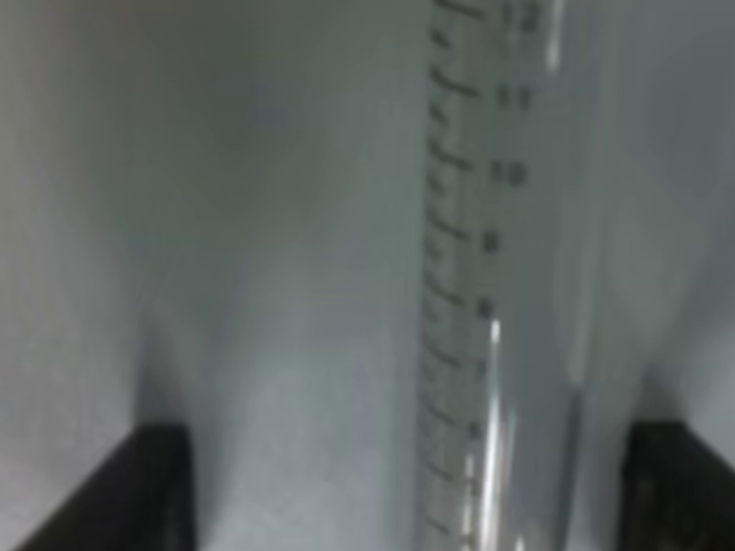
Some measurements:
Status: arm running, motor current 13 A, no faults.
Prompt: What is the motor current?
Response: The motor current is 13 A.

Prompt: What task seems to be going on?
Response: Possibly reading or approaching a graduated tube.

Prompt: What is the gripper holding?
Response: It doesn't appear to be holding anything, as there are gaps between the dark tips and the clear tube.

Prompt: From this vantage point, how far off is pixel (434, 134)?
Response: 10.3cm.

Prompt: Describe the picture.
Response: A blurry close-up shows a clear cylinder with dark numbered graduation marks against a plain grey background, with dark gripper tips at the lower corners.

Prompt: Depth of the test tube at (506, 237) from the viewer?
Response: 10.6cm.

